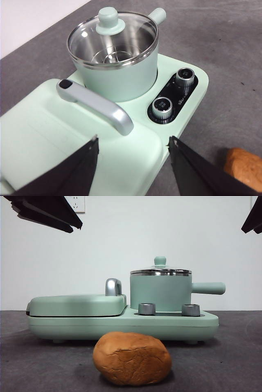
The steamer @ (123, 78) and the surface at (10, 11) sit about 476 mm from each other.
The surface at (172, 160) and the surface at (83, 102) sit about 187 mm from each other.
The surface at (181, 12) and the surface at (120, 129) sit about 534 mm from each other.
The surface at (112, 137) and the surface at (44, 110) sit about 130 mm from each other.
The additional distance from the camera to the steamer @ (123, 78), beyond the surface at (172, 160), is 186 mm.
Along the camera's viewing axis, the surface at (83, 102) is 268 mm out.
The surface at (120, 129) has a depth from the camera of 254 mm.
